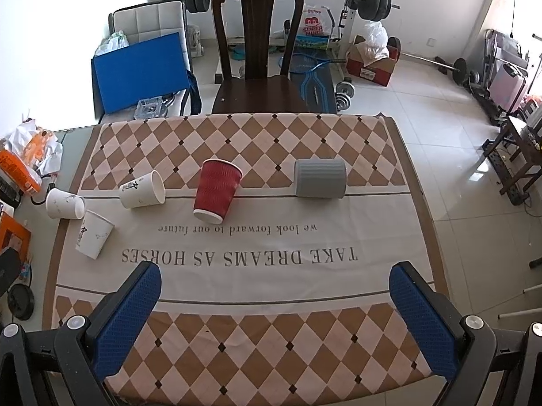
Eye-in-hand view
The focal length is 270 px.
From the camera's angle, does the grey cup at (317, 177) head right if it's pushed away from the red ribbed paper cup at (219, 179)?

yes

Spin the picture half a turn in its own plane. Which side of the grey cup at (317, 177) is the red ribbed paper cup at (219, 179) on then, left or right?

right

